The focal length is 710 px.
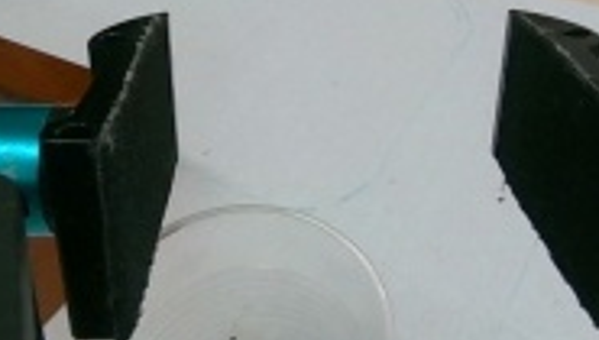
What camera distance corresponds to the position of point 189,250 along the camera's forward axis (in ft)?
0.610

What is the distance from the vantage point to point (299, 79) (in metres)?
0.358

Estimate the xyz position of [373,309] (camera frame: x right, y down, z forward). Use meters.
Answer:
(0.017, 0.031, 0.162)

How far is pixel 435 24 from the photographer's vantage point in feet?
1.246

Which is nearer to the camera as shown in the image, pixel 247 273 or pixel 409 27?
pixel 247 273

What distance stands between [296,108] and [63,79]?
0.112 meters

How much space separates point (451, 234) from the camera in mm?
285

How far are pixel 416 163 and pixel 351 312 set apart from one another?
0.499ft

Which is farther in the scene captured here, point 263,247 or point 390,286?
point 390,286

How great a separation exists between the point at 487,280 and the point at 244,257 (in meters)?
0.120

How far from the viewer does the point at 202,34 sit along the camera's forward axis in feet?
1.287

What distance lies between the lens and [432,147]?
0.319m

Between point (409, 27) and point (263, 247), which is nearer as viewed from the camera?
point (263, 247)

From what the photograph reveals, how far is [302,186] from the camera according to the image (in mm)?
309

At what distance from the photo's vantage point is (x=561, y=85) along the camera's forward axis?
8.9 cm

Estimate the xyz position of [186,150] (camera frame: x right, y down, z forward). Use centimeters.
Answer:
(-5.3, -1.0, 33.0)

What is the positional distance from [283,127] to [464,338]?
130mm

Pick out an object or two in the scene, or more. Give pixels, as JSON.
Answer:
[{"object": "cup", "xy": [241, 335]}]
